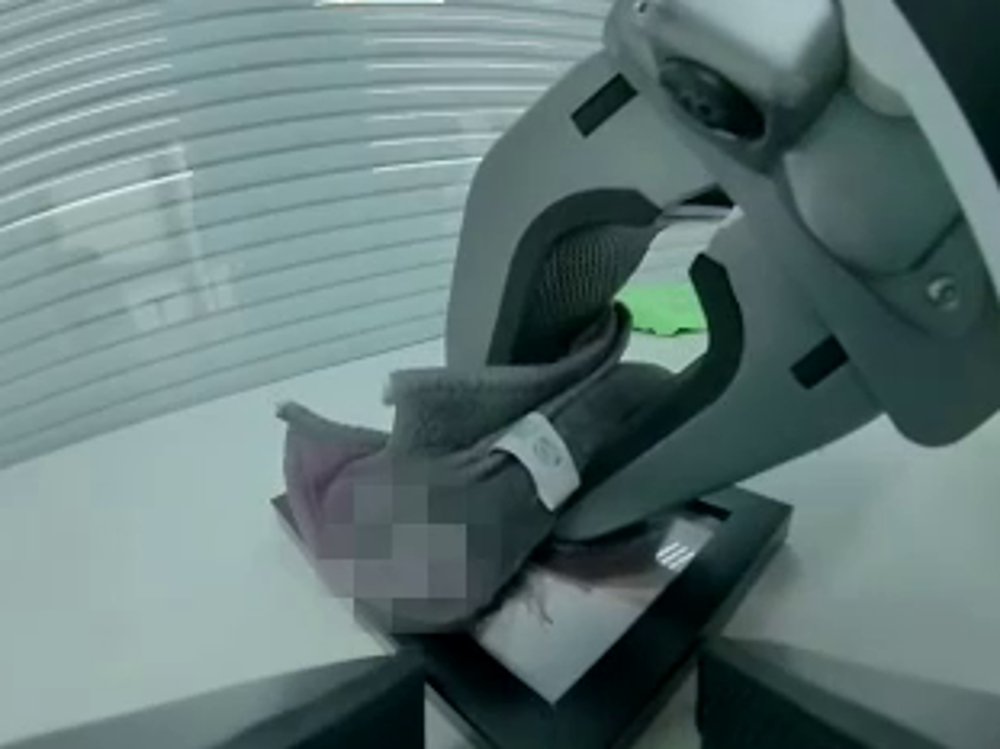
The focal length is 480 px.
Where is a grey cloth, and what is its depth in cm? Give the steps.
Position in the image: (419, 515)
Edges: (459, 371), (519, 571)
Apparent size = sqrt((519 - 459)^2 + (571 - 371)^2) = 209 px
True size ≈ 5.4 cm
Depth = focal length * true size / apparent size = 480 * 5.4 / 209 = 12.4 cm
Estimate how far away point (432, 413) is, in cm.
11.8
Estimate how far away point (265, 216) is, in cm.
33.5
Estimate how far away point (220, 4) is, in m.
0.25
